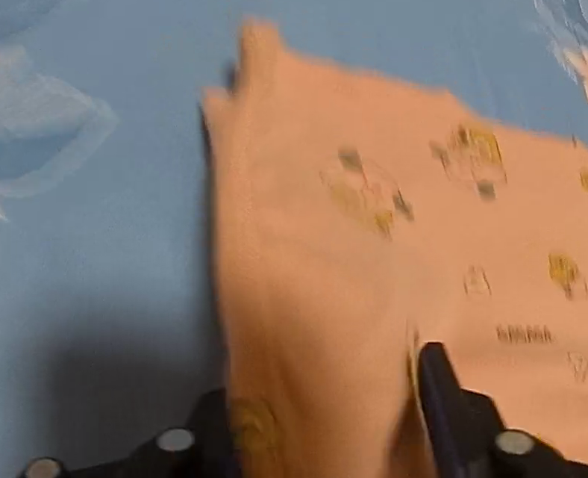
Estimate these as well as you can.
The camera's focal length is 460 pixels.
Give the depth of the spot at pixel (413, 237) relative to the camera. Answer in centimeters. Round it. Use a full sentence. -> In camera coordinates, the spot at pixel (413, 237) has a depth of 17 centimeters.
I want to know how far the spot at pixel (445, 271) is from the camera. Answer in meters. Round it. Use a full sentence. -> From the lens, the spot at pixel (445, 271) is about 0.17 meters away.
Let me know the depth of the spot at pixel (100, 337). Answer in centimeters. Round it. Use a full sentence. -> The spot at pixel (100, 337) is at a depth of 15 centimeters.
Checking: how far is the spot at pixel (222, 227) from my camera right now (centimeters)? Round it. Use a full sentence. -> Seen from the camera, the spot at pixel (222, 227) lies at a depth of 15 centimeters.
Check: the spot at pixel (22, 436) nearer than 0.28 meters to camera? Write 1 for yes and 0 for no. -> 1
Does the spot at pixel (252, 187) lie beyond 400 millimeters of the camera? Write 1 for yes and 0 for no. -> 0
